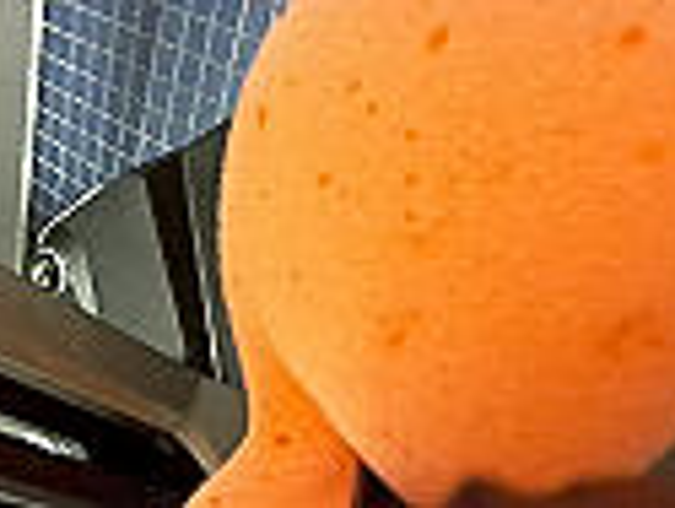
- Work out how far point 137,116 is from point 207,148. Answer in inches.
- 17in.
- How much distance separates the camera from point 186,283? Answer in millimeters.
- 439mm.
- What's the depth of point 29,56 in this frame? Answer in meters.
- 0.89m.
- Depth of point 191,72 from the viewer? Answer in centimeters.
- 72cm.
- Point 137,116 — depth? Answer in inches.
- 31in.
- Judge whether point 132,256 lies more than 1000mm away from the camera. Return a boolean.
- False
